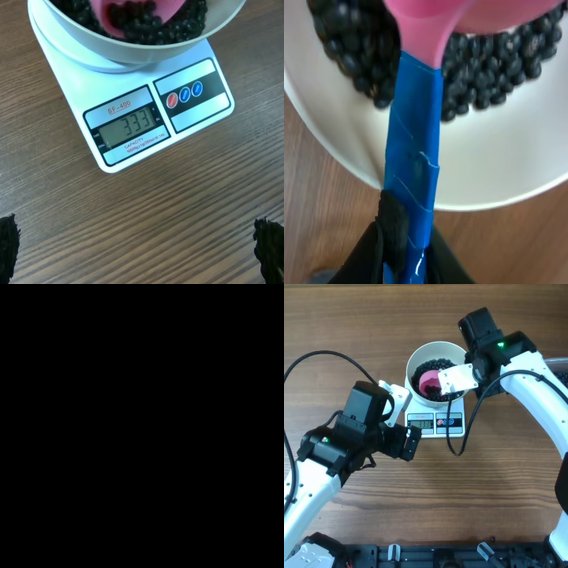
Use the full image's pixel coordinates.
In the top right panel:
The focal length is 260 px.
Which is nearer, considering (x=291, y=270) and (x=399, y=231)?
(x=399, y=231)

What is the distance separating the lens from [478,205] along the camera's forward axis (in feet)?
0.371

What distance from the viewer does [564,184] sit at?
1.042 ft

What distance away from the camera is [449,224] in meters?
0.280

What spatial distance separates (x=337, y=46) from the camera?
10.0 centimetres

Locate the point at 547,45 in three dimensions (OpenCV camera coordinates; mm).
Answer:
(69, -54, 150)

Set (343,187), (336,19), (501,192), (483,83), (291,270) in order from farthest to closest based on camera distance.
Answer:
1. (291,270)
2. (343,187)
3. (483,83)
4. (501,192)
5. (336,19)

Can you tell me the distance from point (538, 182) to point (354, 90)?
0.314ft

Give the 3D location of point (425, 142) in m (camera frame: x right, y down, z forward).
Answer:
(0.000, 0.000, 0.068)

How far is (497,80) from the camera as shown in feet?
0.492

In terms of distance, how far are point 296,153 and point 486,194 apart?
0.138 meters

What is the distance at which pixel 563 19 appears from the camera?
0.150 metres

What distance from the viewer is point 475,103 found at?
15.7cm

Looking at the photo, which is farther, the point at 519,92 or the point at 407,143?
the point at 519,92

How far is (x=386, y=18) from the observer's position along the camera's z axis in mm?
106

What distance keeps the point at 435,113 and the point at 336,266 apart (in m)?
0.245
